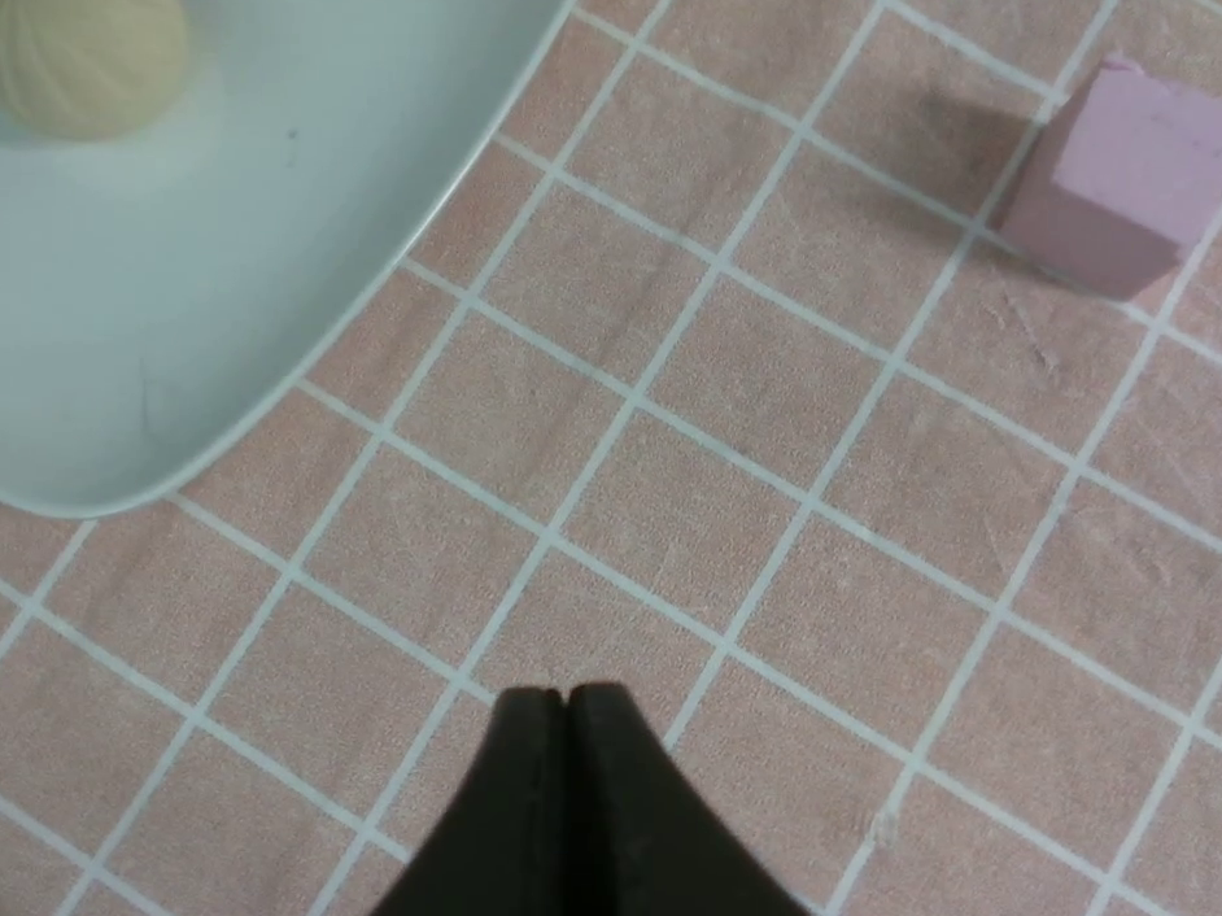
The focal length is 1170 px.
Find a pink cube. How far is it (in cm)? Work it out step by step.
Position in the image: (1142, 142)
Endpoints: (1040, 139), (1210, 218)
Apparent span = sqrt((1210 - 1040)^2 + (218 - 139)^2) = 187 px
Physical span ≈ 4.0 cm
Distance = focal length * physical span / apparent span = 1170 * 4.0 / 187 = 25.0 cm
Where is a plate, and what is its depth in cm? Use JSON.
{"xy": [57, 304], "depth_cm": 29.0}
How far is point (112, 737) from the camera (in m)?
0.276
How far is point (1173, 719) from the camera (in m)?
0.266
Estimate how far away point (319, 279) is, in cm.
28.5
